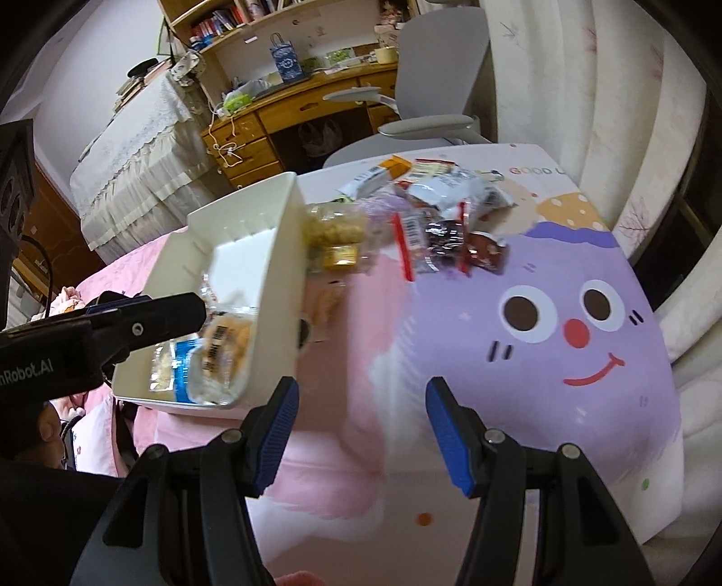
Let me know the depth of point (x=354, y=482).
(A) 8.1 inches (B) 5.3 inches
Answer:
A
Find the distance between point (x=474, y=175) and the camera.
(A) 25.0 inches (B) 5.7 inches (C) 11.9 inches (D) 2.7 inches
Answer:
C
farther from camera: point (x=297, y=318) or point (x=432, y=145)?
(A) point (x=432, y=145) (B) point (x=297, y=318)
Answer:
A
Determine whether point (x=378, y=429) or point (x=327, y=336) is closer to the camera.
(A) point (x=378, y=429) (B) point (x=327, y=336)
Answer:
A
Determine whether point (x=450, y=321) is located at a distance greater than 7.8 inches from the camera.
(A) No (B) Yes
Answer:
B
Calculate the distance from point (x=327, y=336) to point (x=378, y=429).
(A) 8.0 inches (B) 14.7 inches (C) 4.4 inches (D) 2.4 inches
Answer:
C
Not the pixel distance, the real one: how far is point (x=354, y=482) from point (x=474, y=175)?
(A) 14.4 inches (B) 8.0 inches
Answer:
A
